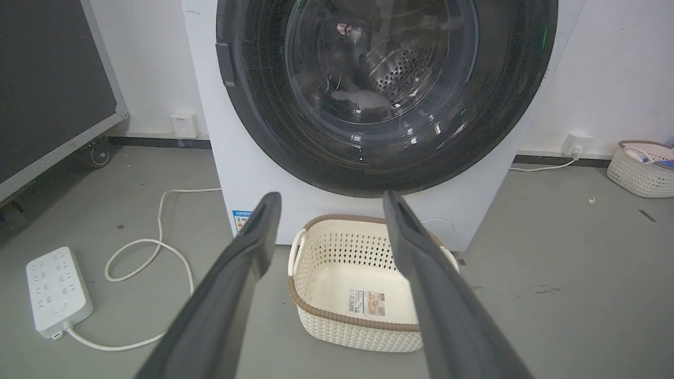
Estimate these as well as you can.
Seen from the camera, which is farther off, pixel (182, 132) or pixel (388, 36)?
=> pixel (182, 132)
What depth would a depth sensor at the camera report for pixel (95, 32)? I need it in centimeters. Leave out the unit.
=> 85
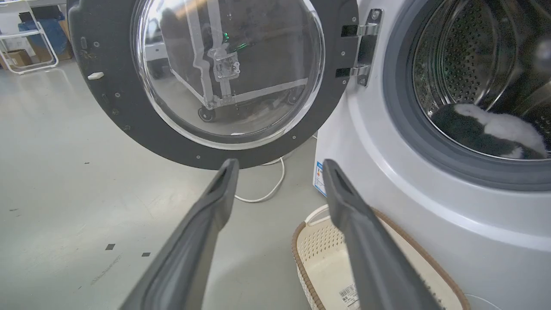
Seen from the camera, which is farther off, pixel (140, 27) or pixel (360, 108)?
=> pixel (360, 108)
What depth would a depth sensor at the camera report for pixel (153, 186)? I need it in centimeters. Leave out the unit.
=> 80
